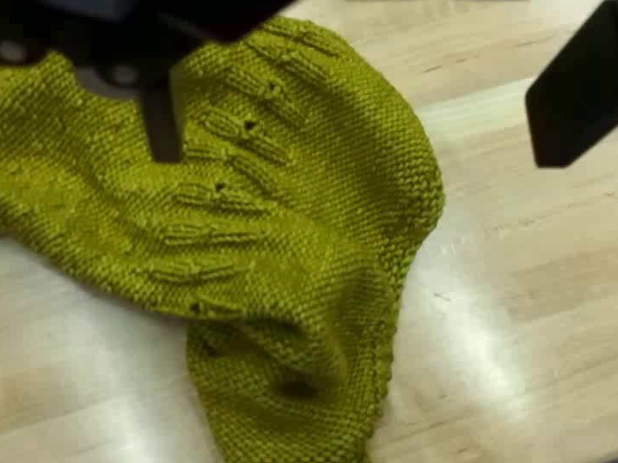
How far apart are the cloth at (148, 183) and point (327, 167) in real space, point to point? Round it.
10 cm

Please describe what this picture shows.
A yellow-green knitted textile lies rumpled on a light wooden surface, with dark gripper parts visible at the edges of the view.

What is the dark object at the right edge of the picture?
A gripper finger

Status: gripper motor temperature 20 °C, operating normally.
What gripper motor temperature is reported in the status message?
20 °C

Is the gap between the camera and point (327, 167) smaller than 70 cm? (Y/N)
Y

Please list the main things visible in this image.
Knitted fabric, wooden surface, black gripper parts

